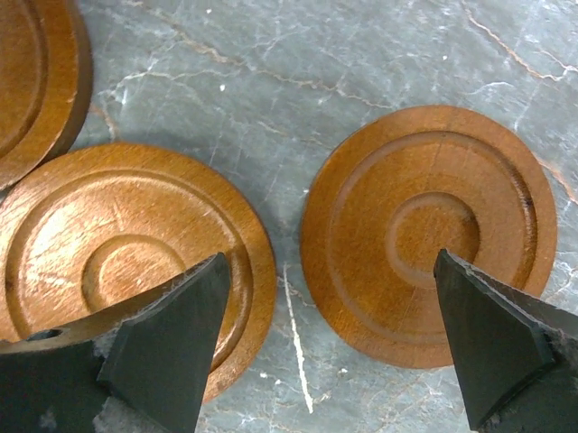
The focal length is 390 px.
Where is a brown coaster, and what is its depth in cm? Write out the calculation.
Position in the image: (429, 185)
Opposite edges: (321, 313), (528, 149)
Size in the image = sqrt((528 - 321)^2 + (313 - 149)^2) = 264 px
Physical size: about 10.9 cm
Distance = focal length * physical size / size in the image = 390 * 10.9 / 264 = 16.1 cm
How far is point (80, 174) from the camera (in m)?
0.142
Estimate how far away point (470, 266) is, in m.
0.125
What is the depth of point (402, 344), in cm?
16.3
